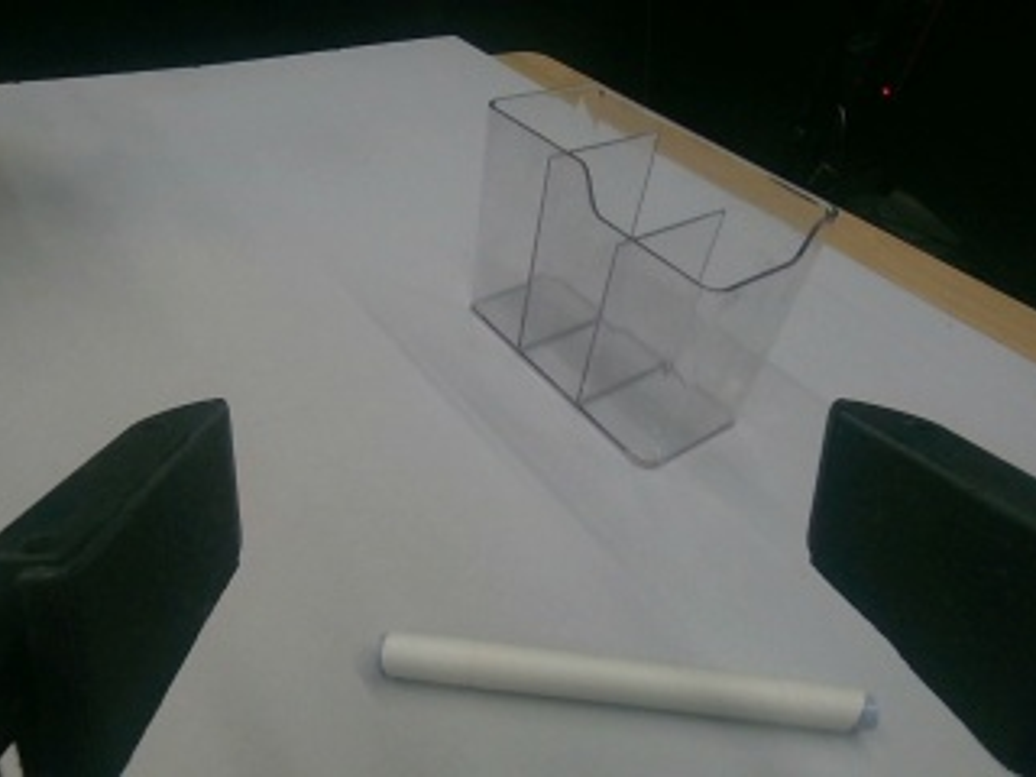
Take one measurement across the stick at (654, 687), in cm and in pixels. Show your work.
Physical span ≈ 14.7 cm
Edge pixels: (379, 653), (877, 716)
Span in pixels = √((877 − 379)² + (716 − 653)²) = 502 px
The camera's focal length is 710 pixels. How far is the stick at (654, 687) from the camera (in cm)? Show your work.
Distance = focal length × physical span / span in pixels = 710 × 14.7 / 502 = 20.8 cm
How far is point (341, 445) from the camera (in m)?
0.277
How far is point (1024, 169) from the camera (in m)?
1.672
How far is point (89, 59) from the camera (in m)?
0.596
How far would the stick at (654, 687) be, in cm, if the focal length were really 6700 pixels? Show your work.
Distance = focal length × physical span / span in pixels = 6700 × 14.7 / 502 = 196.2 cm
